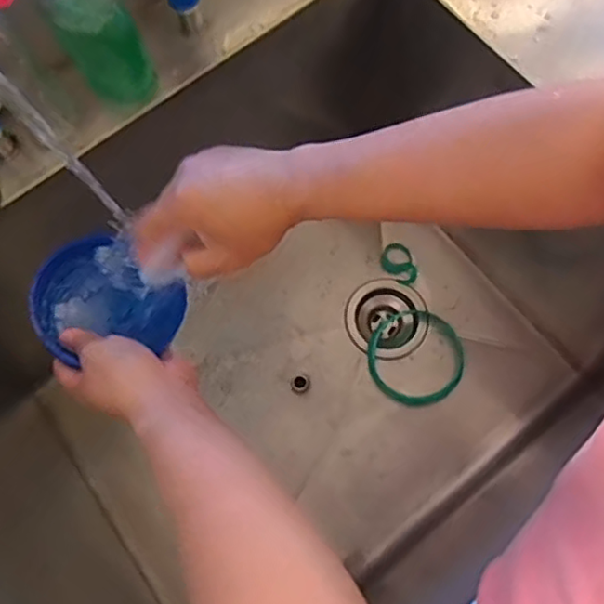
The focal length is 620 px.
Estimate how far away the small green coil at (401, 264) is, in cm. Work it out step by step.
Edge pixels: (382, 250), (417, 277)
Real size ~ 6.3 cm
Size in pixels = sqrt((417 - 382)**2 + (277 - 250)**2) = 44 px
Distance from the camera = focal length * real size / size in pixels = 620 * 6.3 / 44 = 88.8 cm
